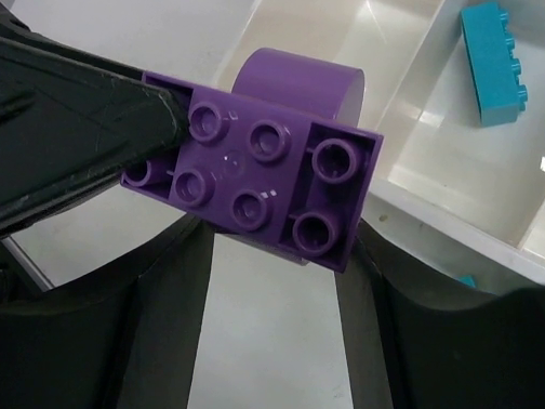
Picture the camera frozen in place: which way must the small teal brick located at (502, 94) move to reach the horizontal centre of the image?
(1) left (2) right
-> (1) left
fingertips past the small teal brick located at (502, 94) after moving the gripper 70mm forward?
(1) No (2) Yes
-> (1) No
